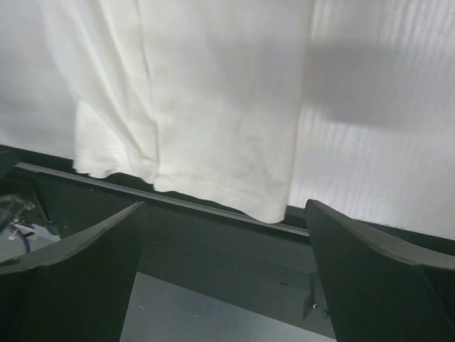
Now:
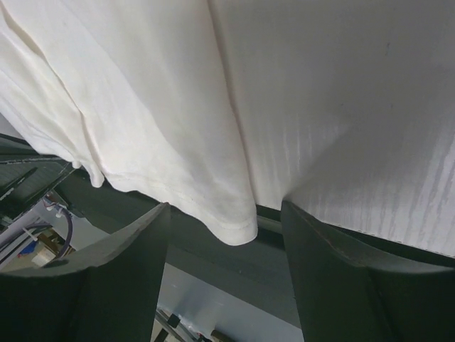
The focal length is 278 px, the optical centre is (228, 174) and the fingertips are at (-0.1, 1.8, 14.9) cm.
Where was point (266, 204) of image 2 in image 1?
[292, 203]
